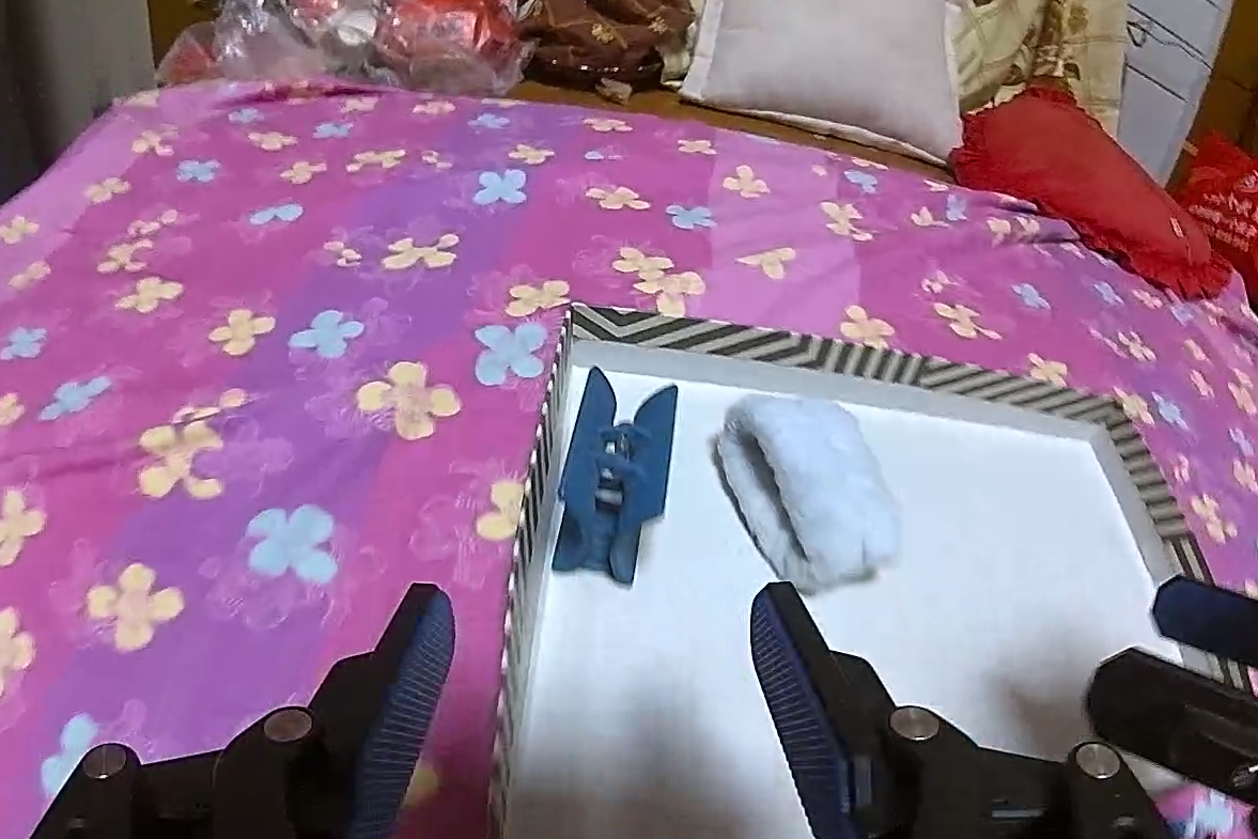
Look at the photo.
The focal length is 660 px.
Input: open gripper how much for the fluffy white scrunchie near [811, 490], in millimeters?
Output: 59 millimeters.
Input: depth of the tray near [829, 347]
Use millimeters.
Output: 301 millimeters.
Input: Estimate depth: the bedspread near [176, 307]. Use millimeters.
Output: 324 millimeters.
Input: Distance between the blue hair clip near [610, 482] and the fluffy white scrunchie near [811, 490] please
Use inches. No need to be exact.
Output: 3 inches.
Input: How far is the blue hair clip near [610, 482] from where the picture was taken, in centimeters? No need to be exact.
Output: 22 centimeters.
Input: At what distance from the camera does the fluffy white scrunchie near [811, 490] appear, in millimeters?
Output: 234 millimeters.
